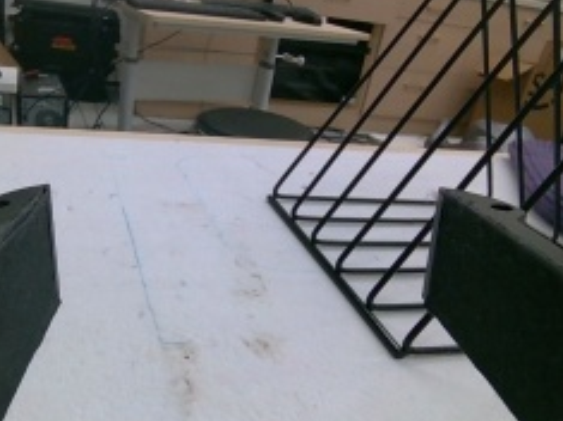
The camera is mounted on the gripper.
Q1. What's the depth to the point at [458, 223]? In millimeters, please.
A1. 103 mm

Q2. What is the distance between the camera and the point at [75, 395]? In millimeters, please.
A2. 182 mm

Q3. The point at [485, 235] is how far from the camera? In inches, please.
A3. 3.7 in

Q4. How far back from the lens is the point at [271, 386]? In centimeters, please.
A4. 21.0 cm

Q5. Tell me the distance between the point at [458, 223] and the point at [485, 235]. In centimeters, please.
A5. 0.8 cm

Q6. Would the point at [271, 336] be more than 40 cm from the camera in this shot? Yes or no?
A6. no

